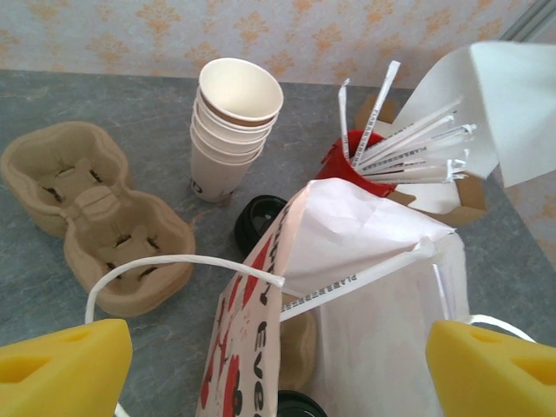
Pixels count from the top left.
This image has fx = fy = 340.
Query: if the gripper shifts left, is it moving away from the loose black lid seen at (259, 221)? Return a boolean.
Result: false
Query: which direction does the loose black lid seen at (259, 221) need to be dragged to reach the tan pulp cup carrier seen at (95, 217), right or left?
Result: left
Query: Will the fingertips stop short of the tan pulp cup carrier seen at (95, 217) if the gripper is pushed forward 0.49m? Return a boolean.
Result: false
